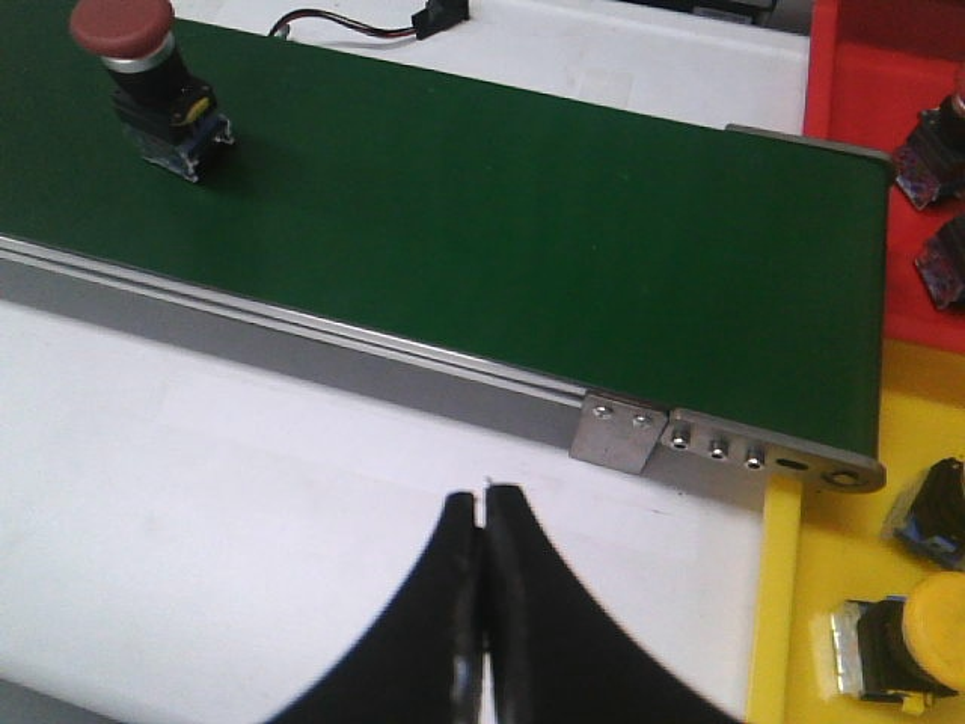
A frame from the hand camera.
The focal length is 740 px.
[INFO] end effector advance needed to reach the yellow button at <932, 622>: 98 millimetres
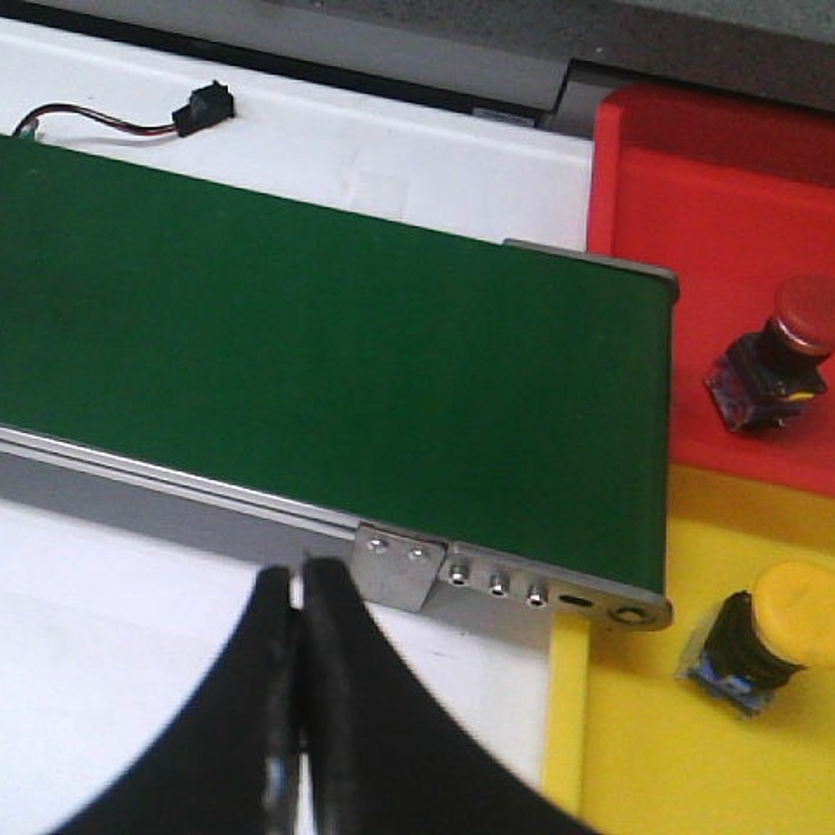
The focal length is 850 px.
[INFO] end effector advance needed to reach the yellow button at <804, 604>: 155 millimetres
